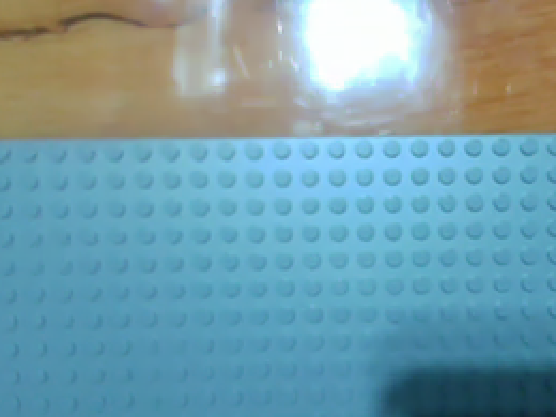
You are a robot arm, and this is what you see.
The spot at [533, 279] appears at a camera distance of 27.8 cm.
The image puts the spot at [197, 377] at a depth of 28.9 cm.
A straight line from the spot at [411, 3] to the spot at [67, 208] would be 11.6 cm long.
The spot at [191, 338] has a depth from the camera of 28.9 cm.
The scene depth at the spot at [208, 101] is 28.9 cm.
